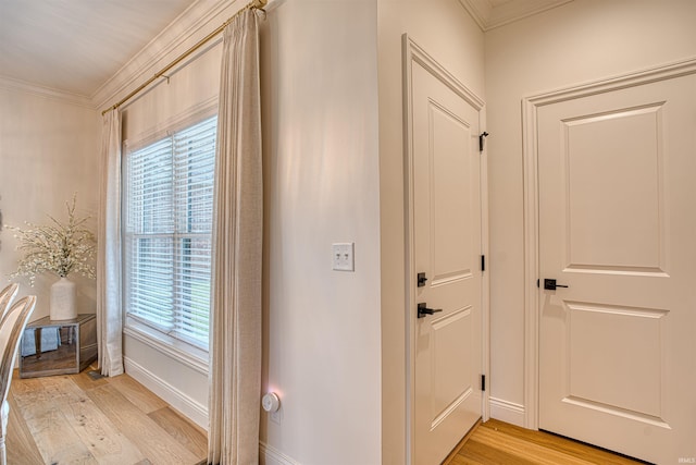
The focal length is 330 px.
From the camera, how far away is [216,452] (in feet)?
5.95

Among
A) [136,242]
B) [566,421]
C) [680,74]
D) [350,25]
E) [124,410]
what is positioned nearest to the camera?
[350,25]

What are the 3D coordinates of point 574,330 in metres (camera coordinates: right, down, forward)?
(1.39, 0.60, 2.01)

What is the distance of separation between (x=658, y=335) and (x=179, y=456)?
9.14 ft

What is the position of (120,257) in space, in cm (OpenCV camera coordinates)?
(-215, 24, 310)

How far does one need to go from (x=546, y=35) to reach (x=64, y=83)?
4316mm

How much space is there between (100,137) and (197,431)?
3.24 m

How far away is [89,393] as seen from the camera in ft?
8.86

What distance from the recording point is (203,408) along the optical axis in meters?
2.19

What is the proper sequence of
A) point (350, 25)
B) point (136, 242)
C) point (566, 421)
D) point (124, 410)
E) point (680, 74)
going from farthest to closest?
point (136, 242) > point (124, 410) > point (566, 421) > point (680, 74) > point (350, 25)

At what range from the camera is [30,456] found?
1.93 metres

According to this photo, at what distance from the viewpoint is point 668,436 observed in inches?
68.8

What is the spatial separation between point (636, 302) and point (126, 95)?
4302 mm

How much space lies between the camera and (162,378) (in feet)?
8.55

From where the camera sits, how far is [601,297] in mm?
1927

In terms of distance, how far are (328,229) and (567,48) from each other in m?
1.89

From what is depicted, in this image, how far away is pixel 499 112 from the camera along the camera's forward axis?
2.28m

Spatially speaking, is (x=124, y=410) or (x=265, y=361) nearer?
(x=265, y=361)

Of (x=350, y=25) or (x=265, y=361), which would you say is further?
(x=265, y=361)

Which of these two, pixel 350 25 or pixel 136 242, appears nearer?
pixel 350 25

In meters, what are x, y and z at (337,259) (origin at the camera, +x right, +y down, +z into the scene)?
(-0.05, 0.12, 1.49)

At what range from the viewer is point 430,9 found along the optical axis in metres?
1.72

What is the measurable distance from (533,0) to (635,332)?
6.89ft
